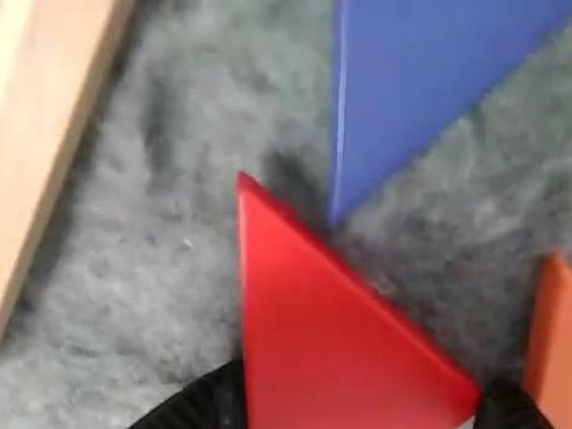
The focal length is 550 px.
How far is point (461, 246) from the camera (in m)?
0.097
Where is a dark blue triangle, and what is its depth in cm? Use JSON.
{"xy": [415, 61], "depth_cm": 7.6}
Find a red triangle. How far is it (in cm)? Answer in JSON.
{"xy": [352, 392], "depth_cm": 10.6}
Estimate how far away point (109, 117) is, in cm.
8.8
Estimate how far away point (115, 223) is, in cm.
10.0
